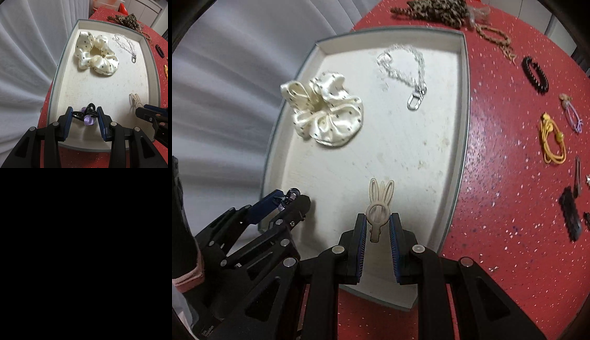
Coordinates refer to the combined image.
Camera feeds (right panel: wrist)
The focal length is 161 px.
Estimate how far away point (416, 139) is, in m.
0.145
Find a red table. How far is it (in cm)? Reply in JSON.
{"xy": [511, 209], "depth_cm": 11.5}
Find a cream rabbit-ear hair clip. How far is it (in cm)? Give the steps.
Location: (379, 204)
Endpoints: (374, 242), (382, 181)
Size in the image = sqrt((382 - 374)^2 + (242 - 181)^2) = 62 px
Real size: about 5.3 cm
Depth = focal length * real size / size in the image = 161 * 5.3 / 62 = 13.8 cm
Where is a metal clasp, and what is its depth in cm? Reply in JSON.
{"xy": [418, 93], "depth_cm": 14.7}
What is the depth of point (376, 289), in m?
0.132
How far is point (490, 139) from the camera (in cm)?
12.6
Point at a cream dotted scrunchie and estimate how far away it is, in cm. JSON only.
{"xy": [326, 115], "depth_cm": 15.4}
